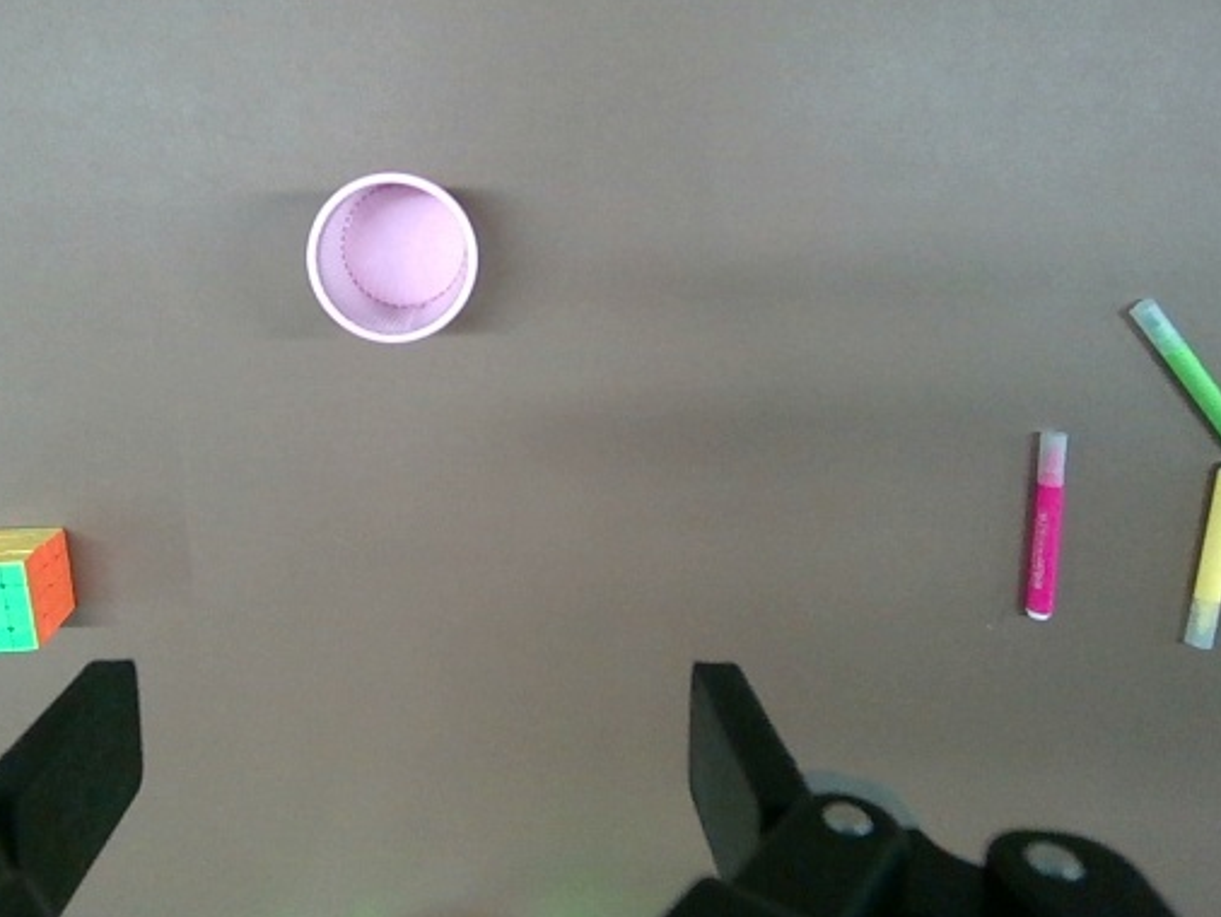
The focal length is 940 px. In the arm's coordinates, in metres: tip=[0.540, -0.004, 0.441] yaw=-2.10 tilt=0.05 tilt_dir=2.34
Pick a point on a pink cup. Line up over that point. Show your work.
Pink cup: pixel (389, 242)
Spot straight below the gripper: (468, 371)
Gap right in the picture ~ -0.047 m
Gap up in the picture ~ 0.084 m
Picture right, in the arm's axes = (cos(yaw), sin(yaw)) = (cos(-2.10), sin(-2.10)) = (-0.505, -0.863)
Picture up, in the arm's axes = (-sin(yaw), cos(yaw)) = (0.863, -0.505)
Move = gap right * picture right + gap up * picture up = -0.047 * (-0.505, -0.863) + 0.084 * (0.863, -0.505) = (0.096, -0.002) m
Goal = tip + move = (0.540, -0.004) + (0.096, -0.002) = (0.636, -0.006) m
Length of the move = sqrt(0.096**2 + (-0.002)**2) = 0.096 m
Lined up before moving (within 0.02 m)? 0.096 >= 0.02, so no
